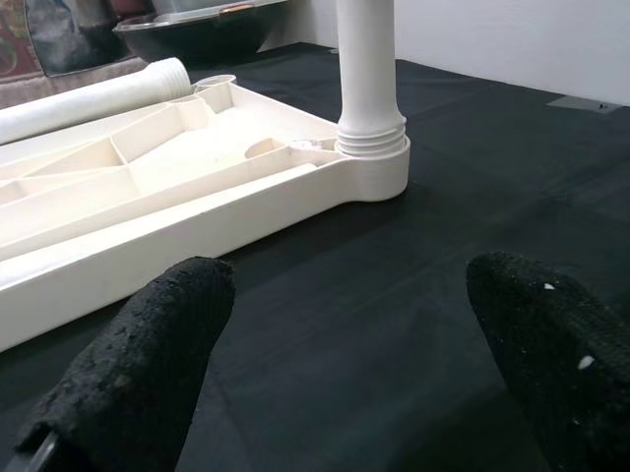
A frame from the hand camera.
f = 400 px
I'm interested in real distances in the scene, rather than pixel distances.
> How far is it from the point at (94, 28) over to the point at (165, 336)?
Approx. 1.059 m.
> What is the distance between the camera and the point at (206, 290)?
Approx. 0.086 m.
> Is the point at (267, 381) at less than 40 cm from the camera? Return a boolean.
True
